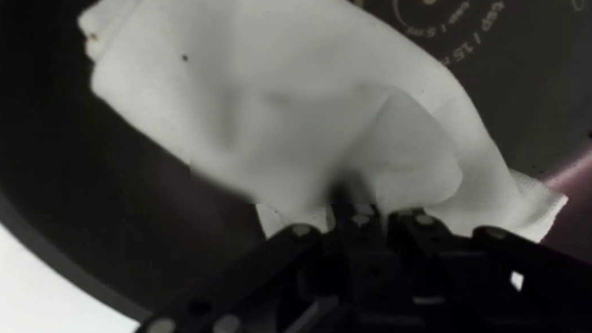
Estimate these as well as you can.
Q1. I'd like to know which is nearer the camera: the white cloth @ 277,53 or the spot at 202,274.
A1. The white cloth @ 277,53

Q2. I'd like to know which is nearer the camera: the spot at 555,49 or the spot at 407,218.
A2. The spot at 407,218

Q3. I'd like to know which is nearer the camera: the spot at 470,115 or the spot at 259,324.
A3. The spot at 259,324

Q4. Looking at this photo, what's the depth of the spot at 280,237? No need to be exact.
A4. 12 cm

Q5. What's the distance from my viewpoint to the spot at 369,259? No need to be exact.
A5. 10 cm

